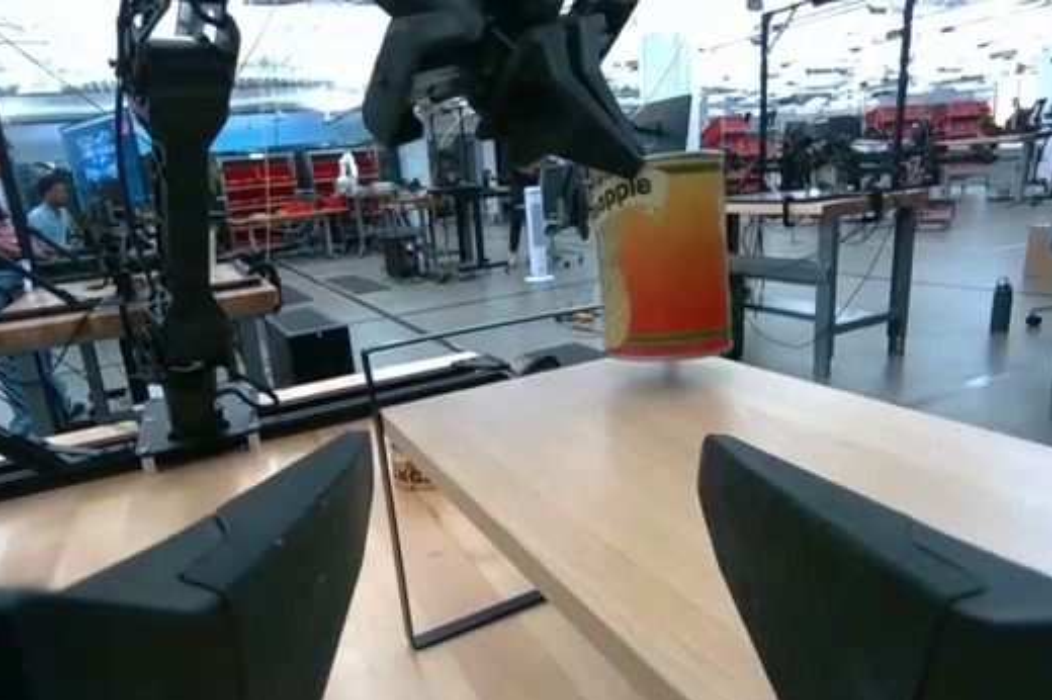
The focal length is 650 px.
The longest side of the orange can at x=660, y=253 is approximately 0.10 metres.
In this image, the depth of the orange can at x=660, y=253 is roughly 0.32 metres.
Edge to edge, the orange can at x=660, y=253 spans 0.07 metres.
